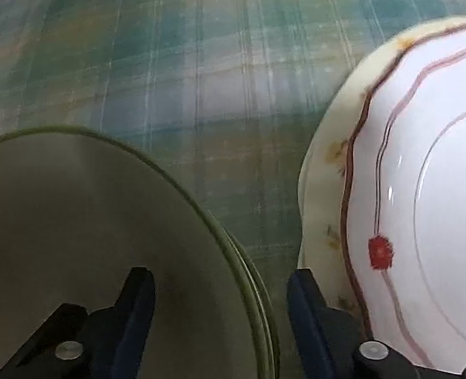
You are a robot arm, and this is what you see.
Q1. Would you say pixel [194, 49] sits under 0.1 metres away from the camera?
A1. no

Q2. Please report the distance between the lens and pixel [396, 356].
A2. 74 millimetres

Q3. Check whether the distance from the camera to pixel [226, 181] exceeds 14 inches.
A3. no

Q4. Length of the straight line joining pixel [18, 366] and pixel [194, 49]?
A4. 200 millimetres

